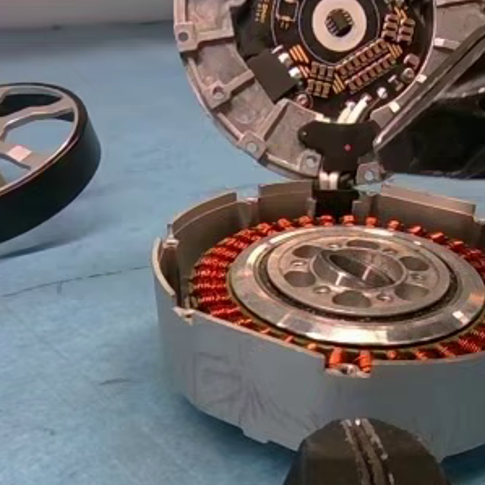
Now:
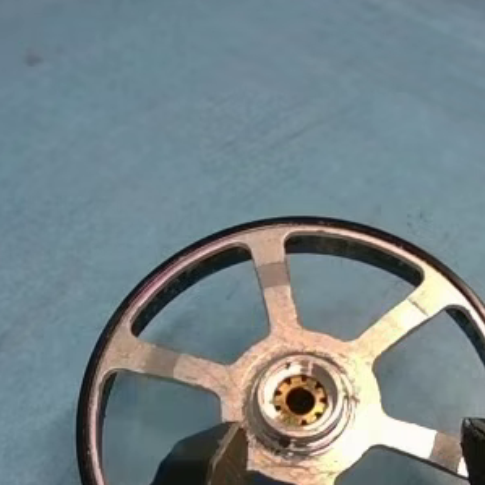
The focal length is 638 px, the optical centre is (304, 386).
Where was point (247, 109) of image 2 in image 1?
[111, 120]
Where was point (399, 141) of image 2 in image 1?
[194, 132]
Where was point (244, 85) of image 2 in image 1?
[120, 113]
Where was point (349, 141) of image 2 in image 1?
[159, 131]
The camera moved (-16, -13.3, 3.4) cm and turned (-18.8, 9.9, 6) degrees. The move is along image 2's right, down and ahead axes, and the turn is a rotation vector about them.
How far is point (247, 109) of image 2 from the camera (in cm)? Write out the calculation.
Same point in image 1: (111, 120)
Lens distortion: small
With the camera's turn undone = (111, 120) rotated by (18.8, -9.9, -6) degrees = (-133, -180)
Disparity in x = -133 - 247 = -380 px
Pixels from centre = -133 - 304 = -437 px
Depth = (focal length * move right - pixels from centre * move ahead) / disparity = (638 * (-16) - (-437) * 3.4) / (-380) = (-10208 - (-1485.8)) / (-380) = -8722.2 / (-380) = 23.0 cm
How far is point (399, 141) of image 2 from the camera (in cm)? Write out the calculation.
Same point in image 1: (194, 132)
Lens distortion: small
With the camera's turn undone = (194, 132) rotated by (18.8, -9.9, -6) degrees = (-12, -160)
Disparity in x = -12 - 399 = -411 px
Pixels from centre = -12 - 304 = -316 px
Depth = (focal length * move right - pixels from centre * move ahead) / disparity = (638 * (-16) - (-316) * 3.4) / (-411) = (-10208 - (-1074.4)) / (-411) = -9133.6 / (-411) = 22.2 cm
